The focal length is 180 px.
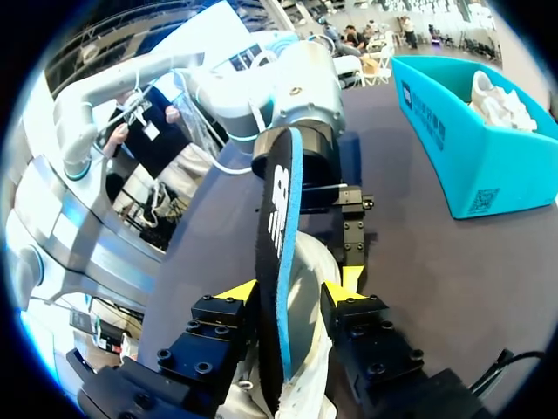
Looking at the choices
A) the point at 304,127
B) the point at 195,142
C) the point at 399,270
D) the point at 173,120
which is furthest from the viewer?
the point at 195,142

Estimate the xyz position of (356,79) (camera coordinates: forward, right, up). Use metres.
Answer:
(2.457, 1.147, 2.384)

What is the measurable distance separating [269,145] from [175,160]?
4.265 ft

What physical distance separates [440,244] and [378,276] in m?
0.092

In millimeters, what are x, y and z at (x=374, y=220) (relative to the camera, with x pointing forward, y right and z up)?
(235, 114, -8)

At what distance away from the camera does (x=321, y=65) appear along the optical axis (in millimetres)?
200

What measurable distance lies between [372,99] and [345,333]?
591 mm

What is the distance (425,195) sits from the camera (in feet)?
0.704

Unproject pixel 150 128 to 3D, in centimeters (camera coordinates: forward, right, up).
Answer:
(91.3, -100.5, 61.2)

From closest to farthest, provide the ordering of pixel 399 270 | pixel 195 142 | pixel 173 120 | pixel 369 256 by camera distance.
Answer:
pixel 399 270 → pixel 369 256 → pixel 173 120 → pixel 195 142

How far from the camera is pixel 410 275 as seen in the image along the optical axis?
172 mm

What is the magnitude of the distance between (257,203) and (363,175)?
0.681ft

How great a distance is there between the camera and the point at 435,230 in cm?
18.2

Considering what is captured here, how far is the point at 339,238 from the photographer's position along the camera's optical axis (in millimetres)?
244

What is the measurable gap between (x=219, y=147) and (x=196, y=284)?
226.6 cm

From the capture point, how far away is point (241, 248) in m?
0.312

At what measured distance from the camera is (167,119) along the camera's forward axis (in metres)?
0.988

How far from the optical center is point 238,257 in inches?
11.94

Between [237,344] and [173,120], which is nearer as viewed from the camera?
[237,344]

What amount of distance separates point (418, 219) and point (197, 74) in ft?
1.953

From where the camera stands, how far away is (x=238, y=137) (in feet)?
0.995

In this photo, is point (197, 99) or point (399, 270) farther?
point (197, 99)

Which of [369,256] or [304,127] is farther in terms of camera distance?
[369,256]
